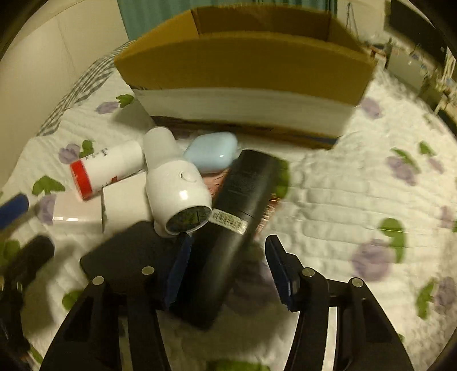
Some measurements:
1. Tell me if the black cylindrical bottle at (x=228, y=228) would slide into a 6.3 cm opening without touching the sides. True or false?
True.
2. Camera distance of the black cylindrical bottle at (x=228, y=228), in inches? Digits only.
4.5
